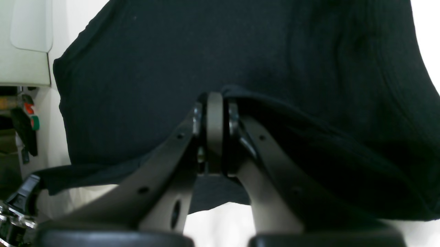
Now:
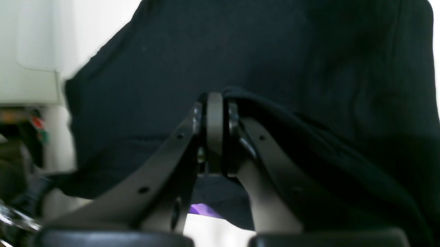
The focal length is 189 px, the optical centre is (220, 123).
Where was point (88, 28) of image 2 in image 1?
[79, 4]
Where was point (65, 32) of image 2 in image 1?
[56, 11]
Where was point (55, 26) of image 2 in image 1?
[46, 5]
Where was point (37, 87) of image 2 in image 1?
[29, 67]
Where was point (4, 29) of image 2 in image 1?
out of view
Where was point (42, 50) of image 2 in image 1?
[32, 29]
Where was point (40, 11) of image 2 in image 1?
out of view
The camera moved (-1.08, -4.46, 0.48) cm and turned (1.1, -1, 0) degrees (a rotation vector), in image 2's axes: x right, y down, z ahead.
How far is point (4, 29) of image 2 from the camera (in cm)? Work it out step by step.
Match in image 1: out of view, so can't triangulate
Depth by eye ~ 46.6 cm
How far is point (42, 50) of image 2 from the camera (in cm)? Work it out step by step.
Match in image 1: (32, 29)
Lens distortion: small
With the camera's turn undone = (32, 29) rotated by (-1.1, 1, 0) degrees = (40, 35)
Shift in y = 35 - 50 = -15 px
Pixels from centre = 35 - 123 = -88 px
Depth = (focal length * move down - pixels from centre * move ahead) / shift = (189 * (-4.46) - (-88) * 0.48) / (-15) = (-842.94 - (-42.24)) / (-15) = -800.7 / (-15) = 53.4 cm
